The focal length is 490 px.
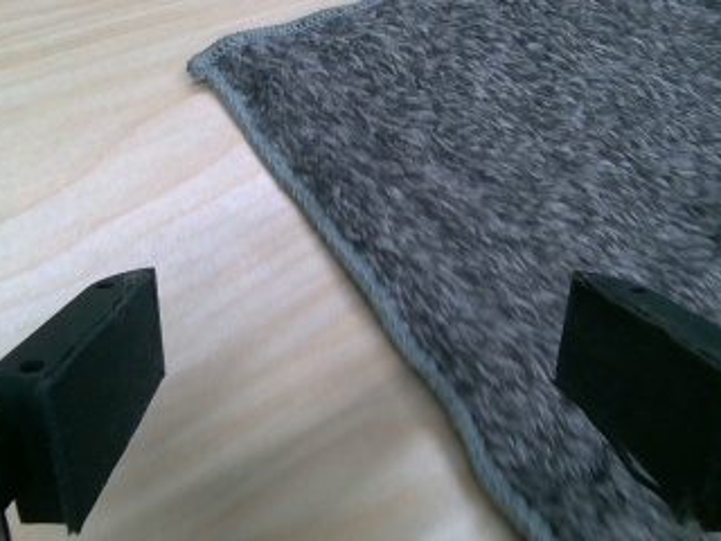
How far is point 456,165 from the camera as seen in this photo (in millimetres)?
156

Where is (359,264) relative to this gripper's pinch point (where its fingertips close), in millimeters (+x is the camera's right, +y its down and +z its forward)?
(-1, -8, 22)

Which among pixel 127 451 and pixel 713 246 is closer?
pixel 127 451

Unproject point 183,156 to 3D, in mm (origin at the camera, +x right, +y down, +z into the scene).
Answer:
(-51, -32, 135)

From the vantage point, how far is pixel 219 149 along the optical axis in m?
0.139

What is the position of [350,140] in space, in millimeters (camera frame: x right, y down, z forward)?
(-3, -40, 151)

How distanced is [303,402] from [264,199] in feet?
0.187

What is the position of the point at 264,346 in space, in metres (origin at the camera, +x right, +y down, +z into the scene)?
(-0.024, 0.019, 0.121)

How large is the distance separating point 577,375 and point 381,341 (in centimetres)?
5.2

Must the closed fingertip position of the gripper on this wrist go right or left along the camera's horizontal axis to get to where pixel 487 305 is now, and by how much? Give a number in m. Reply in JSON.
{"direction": "right", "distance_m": 0.034}

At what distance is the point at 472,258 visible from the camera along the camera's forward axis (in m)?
0.144

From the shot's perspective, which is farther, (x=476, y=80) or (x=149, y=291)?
(x=476, y=80)

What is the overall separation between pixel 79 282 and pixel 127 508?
5.4 cm

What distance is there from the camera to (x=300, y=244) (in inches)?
5.29

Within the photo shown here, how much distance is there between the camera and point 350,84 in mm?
158

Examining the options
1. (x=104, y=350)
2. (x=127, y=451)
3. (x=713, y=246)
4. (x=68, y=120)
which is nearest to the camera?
(x=104, y=350)

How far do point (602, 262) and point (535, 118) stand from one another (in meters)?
0.053

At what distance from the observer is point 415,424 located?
124mm

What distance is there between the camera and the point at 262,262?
0.129 meters

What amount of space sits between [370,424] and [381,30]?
0.131m

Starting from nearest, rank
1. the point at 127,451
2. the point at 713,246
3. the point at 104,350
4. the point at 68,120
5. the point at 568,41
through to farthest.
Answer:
the point at 104,350
the point at 127,451
the point at 68,120
the point at 713,246
the point at 568,41

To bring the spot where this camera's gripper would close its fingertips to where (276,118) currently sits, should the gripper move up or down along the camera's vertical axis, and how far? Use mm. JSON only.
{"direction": "up", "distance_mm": 53}

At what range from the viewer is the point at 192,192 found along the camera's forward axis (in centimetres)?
13.2

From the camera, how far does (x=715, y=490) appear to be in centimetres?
6.8

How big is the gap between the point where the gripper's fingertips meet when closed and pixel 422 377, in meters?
0.031
